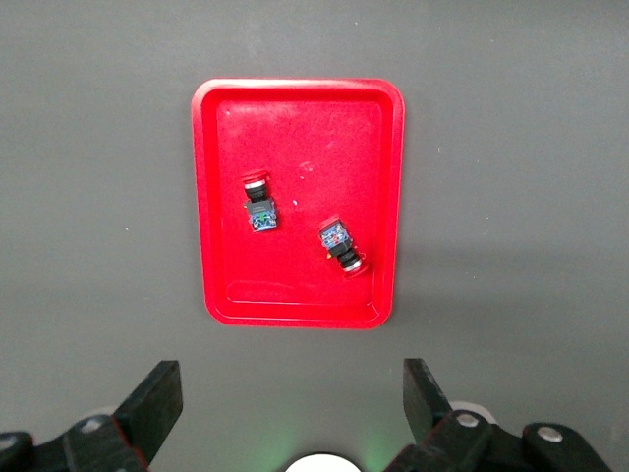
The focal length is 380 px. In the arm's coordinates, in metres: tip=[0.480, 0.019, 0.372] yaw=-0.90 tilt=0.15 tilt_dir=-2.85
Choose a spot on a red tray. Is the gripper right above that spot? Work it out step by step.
Red tray: at (324, 137)
Where the gripper would land: (325, 222)
Offset right in the picture: about 0.001 m
Offset up in the picture: about 0.115 m
Picture right, in the arm's axes = (cos(yaw), sin(yaw)) = (cos(-0.90), sin(-0.90)) = (0.622, -0.783)
Picture up, in the arm's axes = (-sin(yaw), cos(yaw)) = (0.783, 0.622)
Move = offset right * picture right + offset up * picture up = 0.001 * (0.622, -0.783) + 0.115 * (0.783, 0.622) = (0.091, 0.071) m
New position = tip + move = (0.480, 0.019) + (0.091, 0.071) = (0.571, 0.090) m
Length of the move = sqrt(0.091^2 + 0.071^2) = 0.115 m
Lined up (within 0.02 m)? 0.115 >= 0.02, so no
